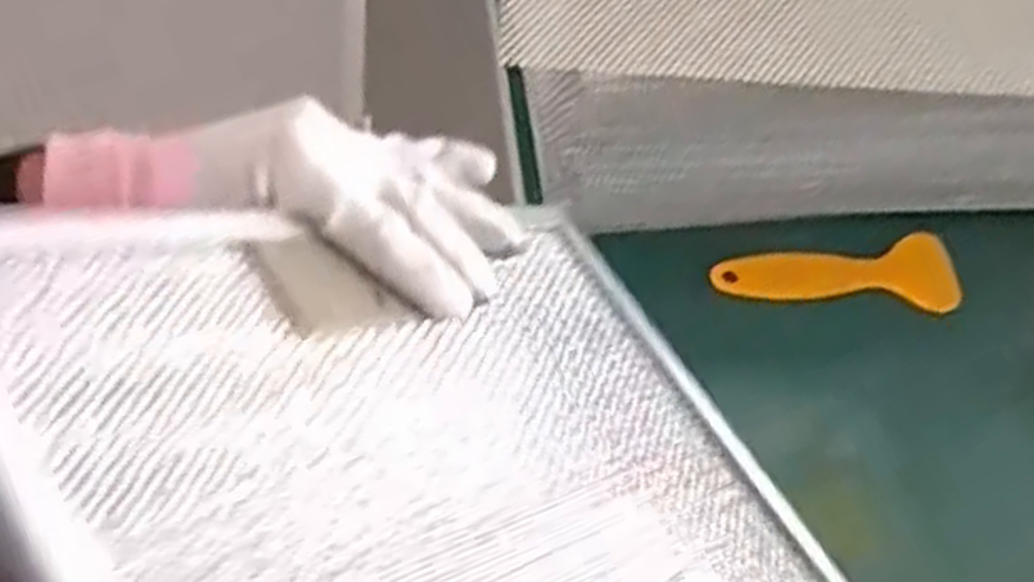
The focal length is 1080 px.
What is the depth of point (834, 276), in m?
0.56
